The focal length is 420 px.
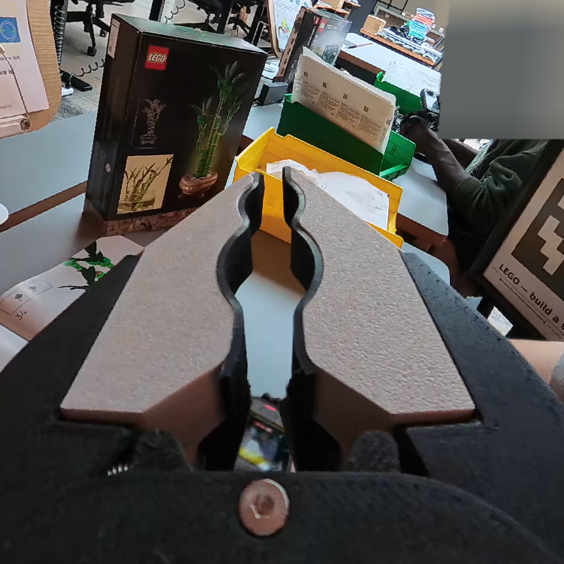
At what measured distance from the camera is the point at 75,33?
3.040m

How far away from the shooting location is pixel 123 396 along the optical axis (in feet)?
0.230

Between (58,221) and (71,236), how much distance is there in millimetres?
33

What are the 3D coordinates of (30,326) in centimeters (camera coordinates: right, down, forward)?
(-23.8, 3.7, 41.0)

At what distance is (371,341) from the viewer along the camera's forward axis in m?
0.078

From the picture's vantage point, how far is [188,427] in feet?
0.245

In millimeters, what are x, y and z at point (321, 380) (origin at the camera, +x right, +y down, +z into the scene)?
(6, 15, 73)

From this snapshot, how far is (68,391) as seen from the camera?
0.232 feet

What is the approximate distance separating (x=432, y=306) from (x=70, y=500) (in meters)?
0.065

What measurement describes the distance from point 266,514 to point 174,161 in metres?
0.529

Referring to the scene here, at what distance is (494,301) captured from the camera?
2.540 ft

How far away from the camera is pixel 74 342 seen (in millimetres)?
78

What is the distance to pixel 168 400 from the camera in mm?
70

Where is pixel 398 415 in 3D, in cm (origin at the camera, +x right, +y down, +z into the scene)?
(1.7, 1.9, 6.8)

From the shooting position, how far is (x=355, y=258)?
0.095m
